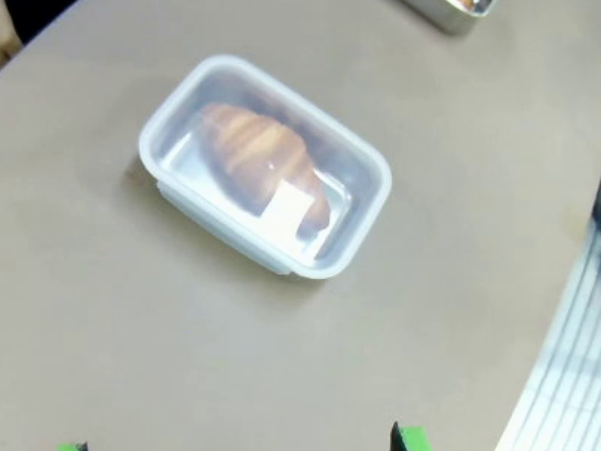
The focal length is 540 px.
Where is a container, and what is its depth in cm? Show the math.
Position in the image: (241, 153)
Edge pixels: (165, 101), (363, 238)
Size in pixels = √((363 - 165)² + (238 - 101)²) = 241 px
Real size ≈ 19.5 cm
Depth = focal length × real size / size in pixels = 540 × 19.5 / 241 = 43.7 cm
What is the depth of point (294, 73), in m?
0.508
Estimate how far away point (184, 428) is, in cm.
42.4
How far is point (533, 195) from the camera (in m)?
0.536
